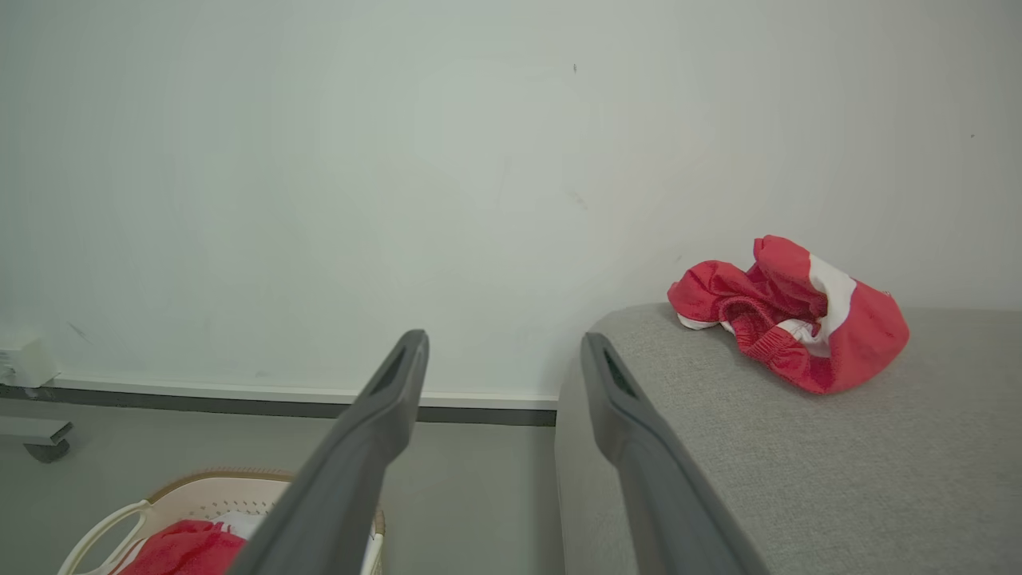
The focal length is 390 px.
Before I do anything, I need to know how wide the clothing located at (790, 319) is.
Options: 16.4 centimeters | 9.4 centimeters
9.4 centimeters
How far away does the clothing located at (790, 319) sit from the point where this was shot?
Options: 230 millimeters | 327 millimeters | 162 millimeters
327 millimeters
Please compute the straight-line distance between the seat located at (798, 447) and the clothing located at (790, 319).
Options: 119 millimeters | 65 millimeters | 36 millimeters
119 millimeters
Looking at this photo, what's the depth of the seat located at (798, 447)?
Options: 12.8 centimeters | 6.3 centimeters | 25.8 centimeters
25.8 centimeters
